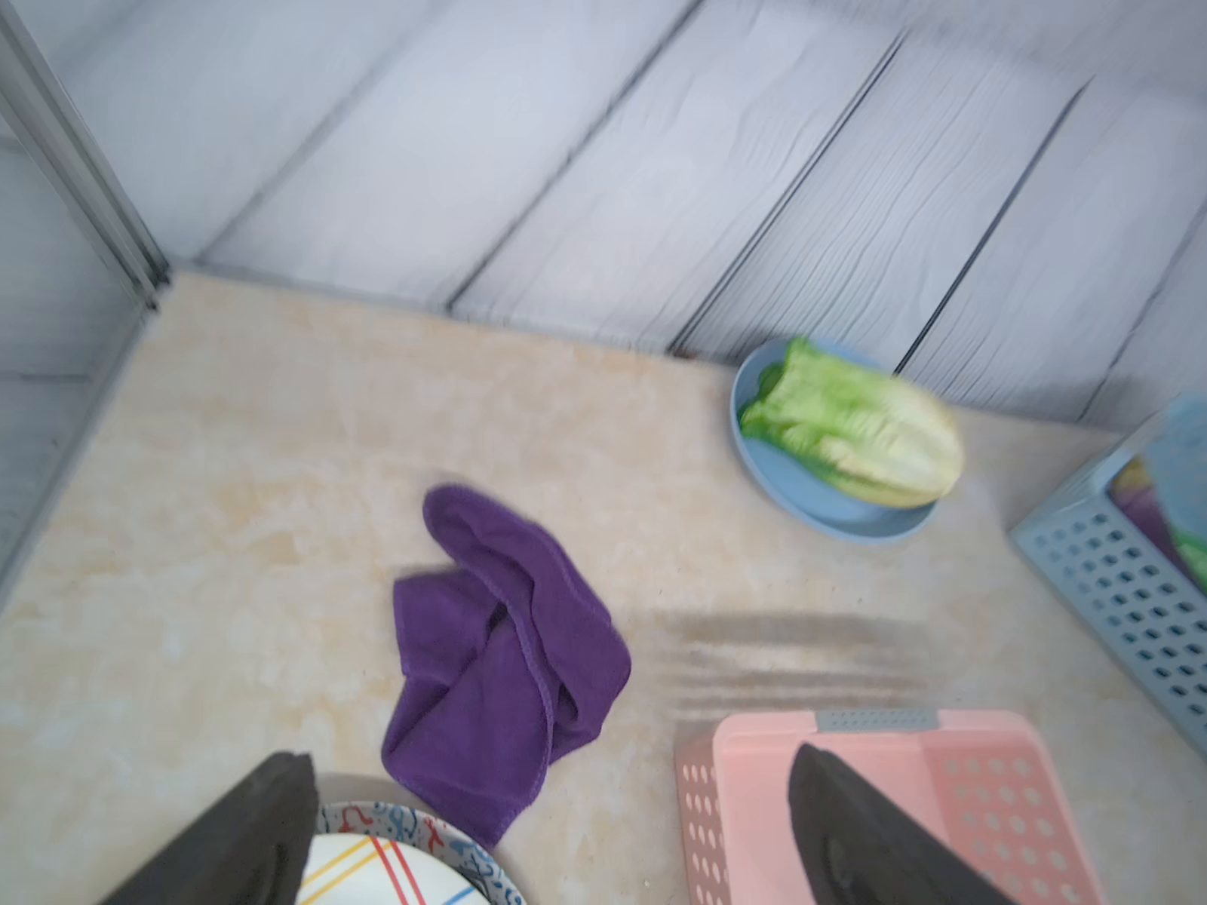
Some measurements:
Query: Width across the purple cloth located at (511, 645), please. Tell me briefly.
Result: Something like 5.7 inches.
Query: Work out how far the pink basket located at (958, 765) is from the camera's viewpoint. Tell me briefly.
Result: Looks like 13.0 inches.
